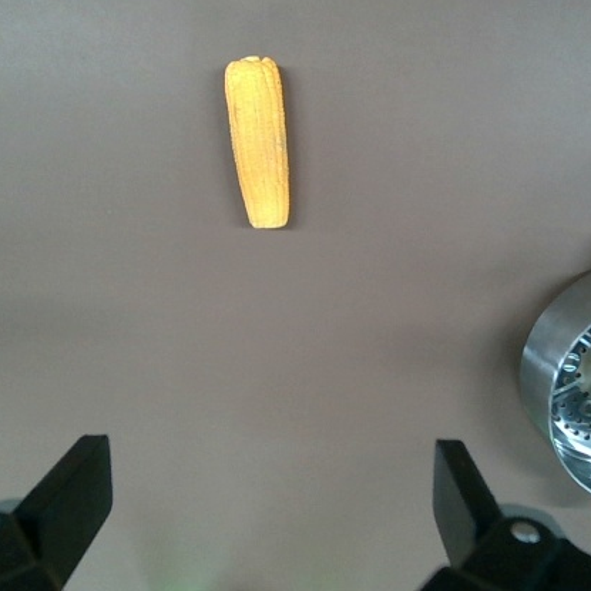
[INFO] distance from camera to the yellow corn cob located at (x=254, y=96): 48.2 centimetres
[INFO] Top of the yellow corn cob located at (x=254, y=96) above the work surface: 4.2 centimetres
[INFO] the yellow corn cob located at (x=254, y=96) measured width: 4.7 centimetres
